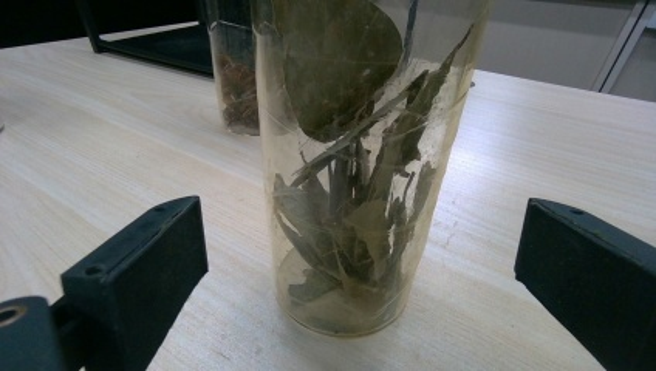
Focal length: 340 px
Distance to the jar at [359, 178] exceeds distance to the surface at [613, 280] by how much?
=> 32 mm.
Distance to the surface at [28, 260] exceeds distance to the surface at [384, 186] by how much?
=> 64 mm.
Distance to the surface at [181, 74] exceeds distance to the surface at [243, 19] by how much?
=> 169 mm.
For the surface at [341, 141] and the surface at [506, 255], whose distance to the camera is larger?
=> Probably the surface at [506, 255].
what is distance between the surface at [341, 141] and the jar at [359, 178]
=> It comes to 13 mm.
